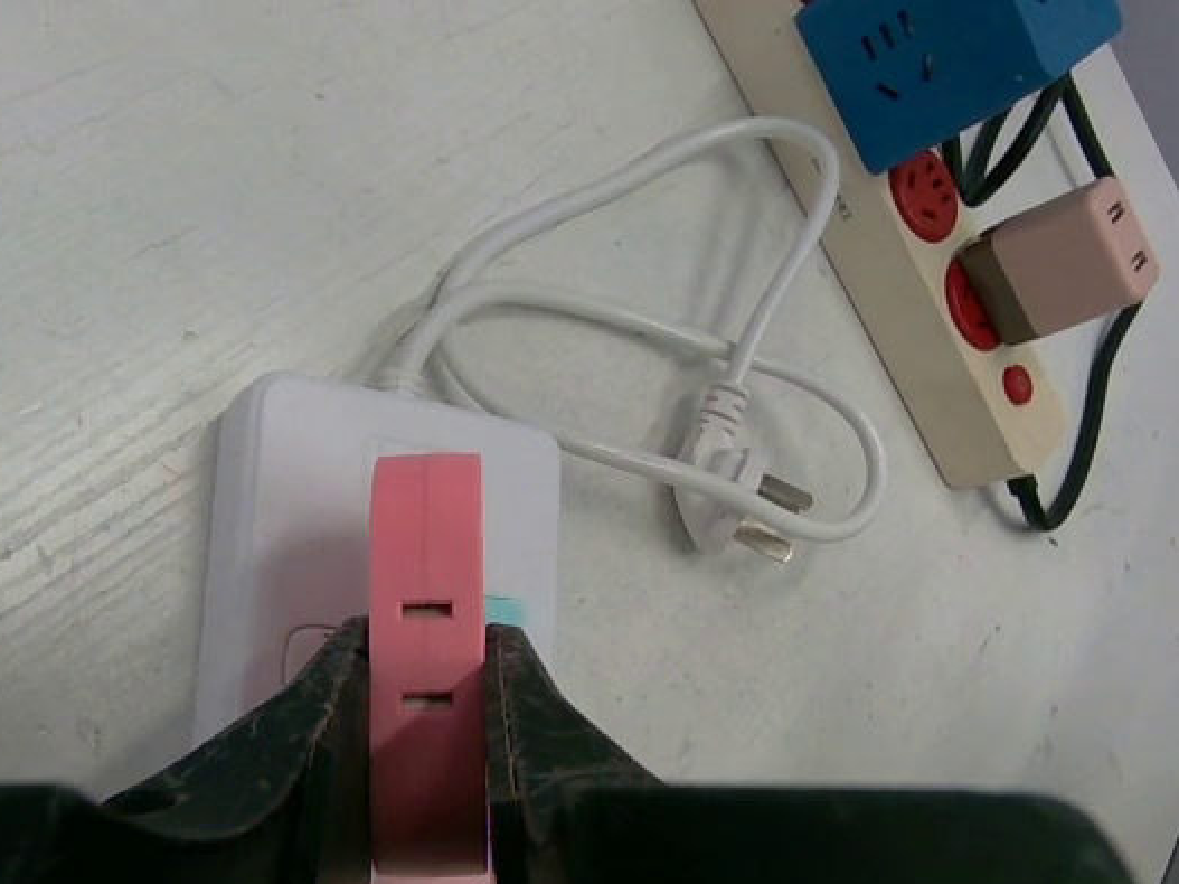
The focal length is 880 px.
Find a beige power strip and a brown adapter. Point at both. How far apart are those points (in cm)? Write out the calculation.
Beige power strip: at (985, 408), depth: about 31.8 cm
Brown adapter: at (1059, 267), depth: about 29.2 cm
Gap across the image: about 4.5 cm
Depth gap = 31.8 - 29.2 = 2.6 cm
Straight-line distance = sqrt(gap across the image^2 + depth gap^2) = sqrt(4.5^2 + 2.6^2) = 5.2 cm
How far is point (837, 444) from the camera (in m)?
0.32
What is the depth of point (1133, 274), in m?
0.28
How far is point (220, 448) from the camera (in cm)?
19.8
